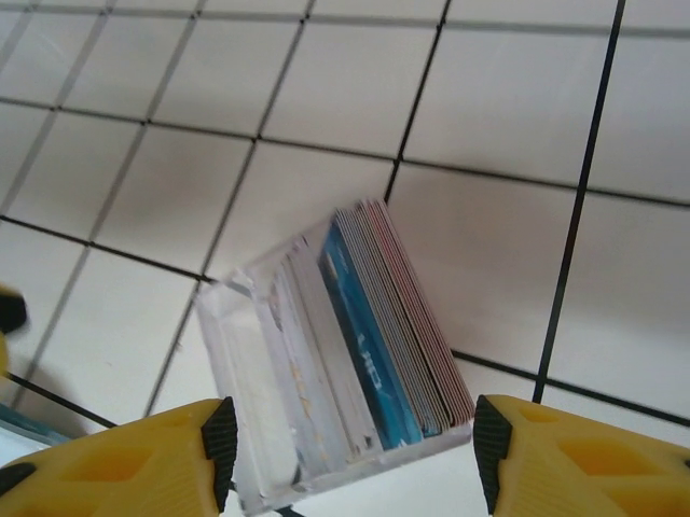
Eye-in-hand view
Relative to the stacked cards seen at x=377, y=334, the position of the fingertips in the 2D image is lower.
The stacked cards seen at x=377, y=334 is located 5.8 centimetres from the end effector's fingertips.
